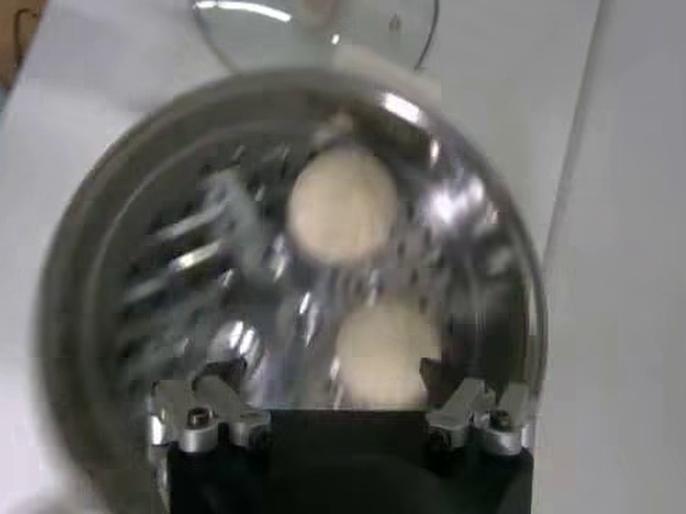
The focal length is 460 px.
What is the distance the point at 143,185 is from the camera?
0.294m

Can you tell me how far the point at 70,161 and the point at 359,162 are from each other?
1.003ft

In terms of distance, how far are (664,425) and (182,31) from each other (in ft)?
2.300

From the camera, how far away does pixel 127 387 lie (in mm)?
295

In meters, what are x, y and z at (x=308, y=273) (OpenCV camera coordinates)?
(-0.026, 0.012, 0.334)

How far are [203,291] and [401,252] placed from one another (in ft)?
0.478

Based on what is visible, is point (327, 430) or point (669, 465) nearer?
point (327, 430)

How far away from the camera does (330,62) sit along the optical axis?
0.515m

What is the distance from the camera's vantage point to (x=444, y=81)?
55.3 centimetres

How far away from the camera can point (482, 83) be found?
1.856ft

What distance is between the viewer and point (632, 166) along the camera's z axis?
0.548 m

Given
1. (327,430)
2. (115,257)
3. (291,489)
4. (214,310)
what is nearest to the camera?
(291,489)

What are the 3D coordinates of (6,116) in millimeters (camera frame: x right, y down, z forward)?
(-329, -137, 430)

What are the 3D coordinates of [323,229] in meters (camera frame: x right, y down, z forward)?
(-0.014, -0.019, 0.320)

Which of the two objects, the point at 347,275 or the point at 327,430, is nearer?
the point at 327,430

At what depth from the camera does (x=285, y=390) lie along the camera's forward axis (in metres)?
0.324

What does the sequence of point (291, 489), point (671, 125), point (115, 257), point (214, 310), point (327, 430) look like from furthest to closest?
point (671, 125)
point (214, 310)
point (115, 257)
point (327, 430)
point (291, 489)

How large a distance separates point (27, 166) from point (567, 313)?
0.592 meters

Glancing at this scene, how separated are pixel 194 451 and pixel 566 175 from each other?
568mm

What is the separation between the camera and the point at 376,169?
0.324 metres

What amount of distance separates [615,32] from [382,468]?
2.130ft

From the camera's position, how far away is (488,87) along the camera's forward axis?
1.860 ft
